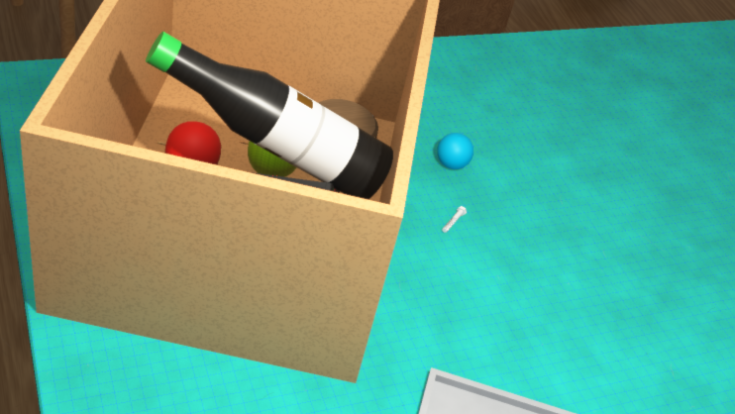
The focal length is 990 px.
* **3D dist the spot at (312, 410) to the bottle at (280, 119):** 26.2cm.
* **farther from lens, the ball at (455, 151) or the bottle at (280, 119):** The ball.
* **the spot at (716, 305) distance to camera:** 107.1cm.
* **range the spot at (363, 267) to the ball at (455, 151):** 35.3cm.
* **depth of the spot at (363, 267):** 80.8cm.
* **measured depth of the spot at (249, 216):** 78.6cm.
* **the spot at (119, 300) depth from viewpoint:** 88.1cm.
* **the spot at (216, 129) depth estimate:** 112.9cm.
